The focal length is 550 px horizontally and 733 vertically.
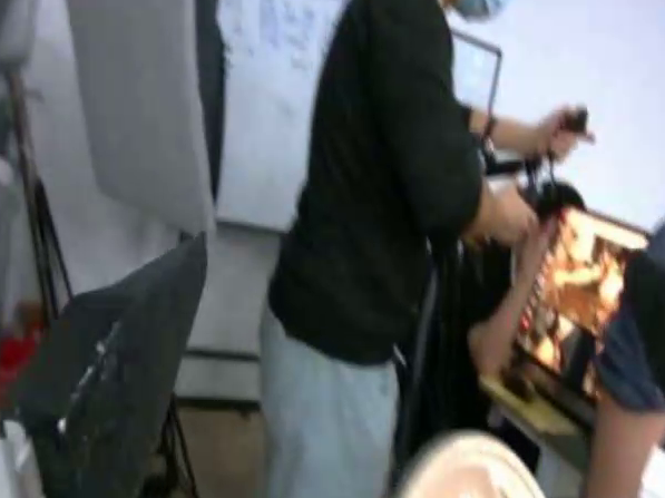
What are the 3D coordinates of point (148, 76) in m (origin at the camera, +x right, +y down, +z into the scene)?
(-0.490, -0.348, 1.507)

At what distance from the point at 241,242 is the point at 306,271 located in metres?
1.84

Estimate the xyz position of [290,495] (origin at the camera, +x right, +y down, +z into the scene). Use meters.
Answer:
(-0.084, 0.372, 1.096)

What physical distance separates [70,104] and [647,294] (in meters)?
2.78

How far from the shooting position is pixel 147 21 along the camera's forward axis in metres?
1.43

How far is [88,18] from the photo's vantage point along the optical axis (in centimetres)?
153.6

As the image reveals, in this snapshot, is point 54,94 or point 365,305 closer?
point 365,305

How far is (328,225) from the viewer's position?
3.591 ft

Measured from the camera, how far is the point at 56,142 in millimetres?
2574

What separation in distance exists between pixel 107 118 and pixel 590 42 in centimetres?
274.2

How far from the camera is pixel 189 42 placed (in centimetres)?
139.6

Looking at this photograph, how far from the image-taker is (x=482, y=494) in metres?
0.33

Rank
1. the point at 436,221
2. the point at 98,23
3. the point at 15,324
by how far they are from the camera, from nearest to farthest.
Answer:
the point at 436,221
the point at 98,23
the point at 15,324

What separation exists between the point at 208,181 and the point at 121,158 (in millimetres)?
318

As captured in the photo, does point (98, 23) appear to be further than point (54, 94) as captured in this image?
No

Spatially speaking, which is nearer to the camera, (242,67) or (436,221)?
(436,221)

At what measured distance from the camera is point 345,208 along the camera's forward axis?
3.541 feet

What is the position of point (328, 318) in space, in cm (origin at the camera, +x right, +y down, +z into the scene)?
(-0.7, 10.3, 108.9)

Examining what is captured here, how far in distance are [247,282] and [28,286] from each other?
1014mm

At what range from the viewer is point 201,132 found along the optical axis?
1519 millimetres

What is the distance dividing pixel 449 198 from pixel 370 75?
0.783 feet

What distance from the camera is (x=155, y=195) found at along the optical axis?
1693 mm

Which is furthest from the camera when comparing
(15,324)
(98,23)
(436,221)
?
(15,324)
